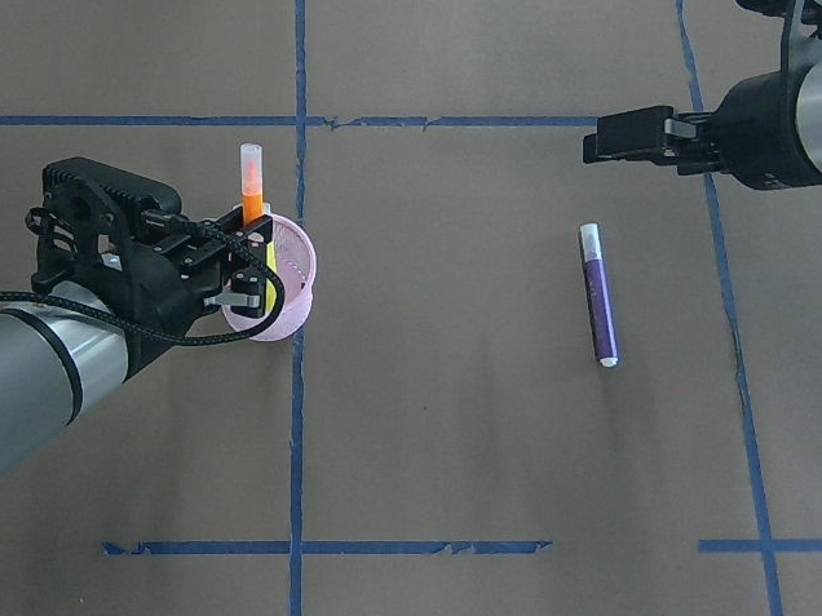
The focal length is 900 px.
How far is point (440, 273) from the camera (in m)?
0.846
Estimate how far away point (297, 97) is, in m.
0.907
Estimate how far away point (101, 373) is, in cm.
50.4
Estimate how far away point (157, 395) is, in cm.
79.9
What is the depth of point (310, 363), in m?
0.812
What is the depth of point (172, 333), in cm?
55.8
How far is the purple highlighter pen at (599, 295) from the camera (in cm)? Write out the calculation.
Physical span ~ 13.8 cm
Endpoints: (586, 222), (612, 368)
Span in the image = sqrt((612 - 586)**2 + (368 - 222)**2) = 148 px
Distance = focal length * physical span / span in the image = 900 * 13.8 / 148 = 83.9 cm
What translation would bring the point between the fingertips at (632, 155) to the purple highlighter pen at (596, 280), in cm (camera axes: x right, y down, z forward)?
1.2, 10.5, 13.1
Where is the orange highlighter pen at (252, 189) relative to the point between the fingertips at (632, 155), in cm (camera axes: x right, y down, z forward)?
-29.3, 2.8, -3.5
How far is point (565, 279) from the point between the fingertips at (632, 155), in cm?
17.7
